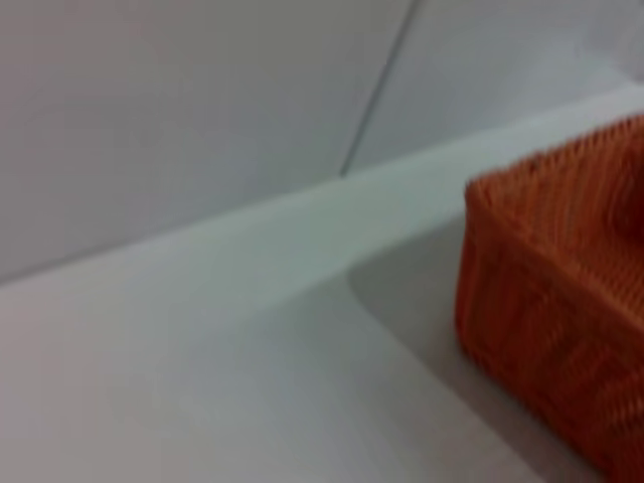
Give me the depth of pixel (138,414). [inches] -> 10.6 inches
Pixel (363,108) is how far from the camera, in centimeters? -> 40.3 centimeters
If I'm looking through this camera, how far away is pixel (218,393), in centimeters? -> 28.8 centimeters
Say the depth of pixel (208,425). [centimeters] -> 27.4 centimeters
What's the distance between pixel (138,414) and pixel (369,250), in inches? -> 7.4 inches
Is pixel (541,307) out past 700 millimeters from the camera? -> no
